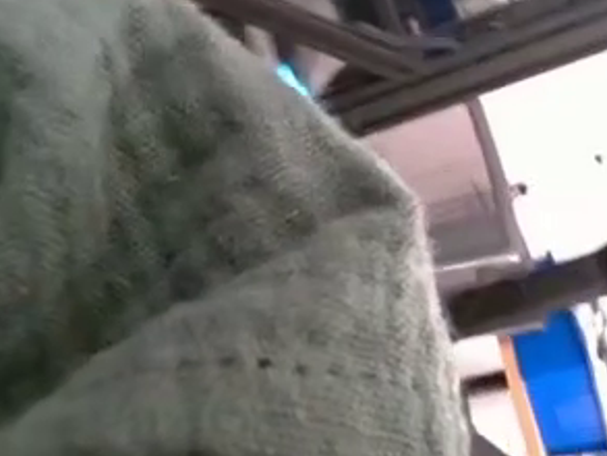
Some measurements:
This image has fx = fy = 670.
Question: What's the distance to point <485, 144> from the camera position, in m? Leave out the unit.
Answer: 1.60

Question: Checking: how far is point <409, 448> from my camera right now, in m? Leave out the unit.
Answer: 0.07

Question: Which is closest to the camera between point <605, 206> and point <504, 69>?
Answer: point <504, 69>

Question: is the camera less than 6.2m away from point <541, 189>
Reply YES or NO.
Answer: YES

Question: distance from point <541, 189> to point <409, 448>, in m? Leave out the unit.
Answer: 3.13

